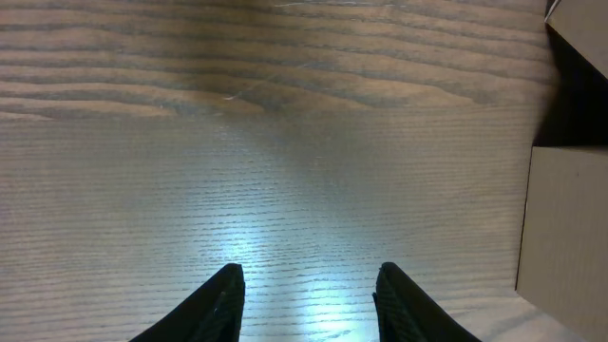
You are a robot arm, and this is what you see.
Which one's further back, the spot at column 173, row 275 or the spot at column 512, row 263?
spot at column 512, row 263
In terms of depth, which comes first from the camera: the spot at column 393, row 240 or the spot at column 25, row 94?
spot at column 25, row 94
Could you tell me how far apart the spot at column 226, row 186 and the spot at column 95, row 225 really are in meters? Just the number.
0.093
